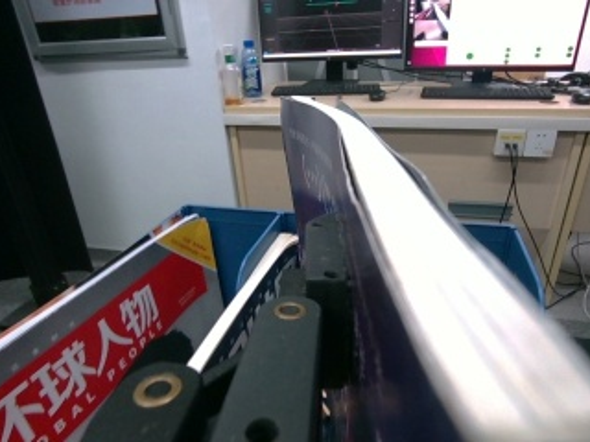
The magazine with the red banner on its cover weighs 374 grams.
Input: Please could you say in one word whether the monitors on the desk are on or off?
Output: On
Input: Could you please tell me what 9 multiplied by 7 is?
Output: It is 63.
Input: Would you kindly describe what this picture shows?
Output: A robot gripper is at work among magazines in blue holders, with a desk carrying two monitors and keyboards in the background.
Input: I'd like the distance from the camera to the red-covered magazine at (67, 360). (in centimeters)
Output: 22 centimeters
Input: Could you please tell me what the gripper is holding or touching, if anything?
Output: The gripper appears to be holding a dark-covered book or magazine with white pages.
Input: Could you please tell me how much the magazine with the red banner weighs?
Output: The magazine with the red banner weighs 374 grams.
